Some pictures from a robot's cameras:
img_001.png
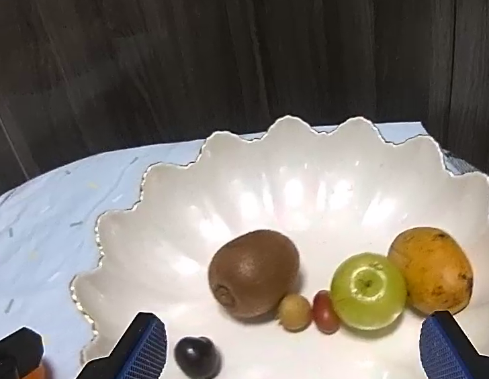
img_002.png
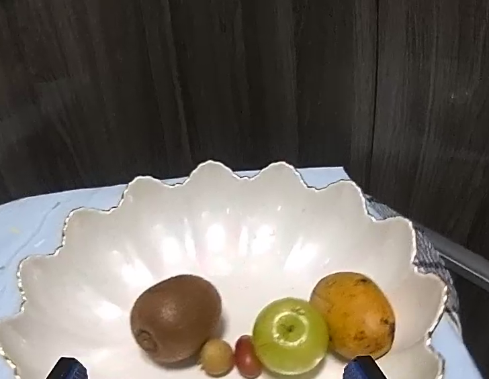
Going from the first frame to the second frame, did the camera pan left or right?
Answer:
right
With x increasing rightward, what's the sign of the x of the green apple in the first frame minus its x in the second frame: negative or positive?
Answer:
positive
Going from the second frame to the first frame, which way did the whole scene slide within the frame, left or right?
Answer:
right
